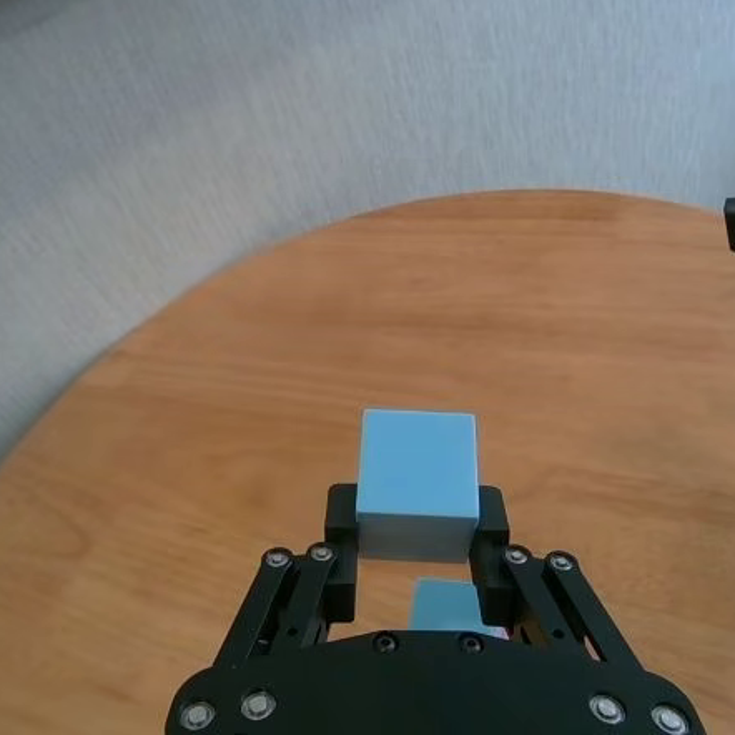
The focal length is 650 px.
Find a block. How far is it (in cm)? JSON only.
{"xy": [419, 501], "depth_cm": 15.6}
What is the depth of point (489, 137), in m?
0.664
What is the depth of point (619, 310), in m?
0.387
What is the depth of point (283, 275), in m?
0.500
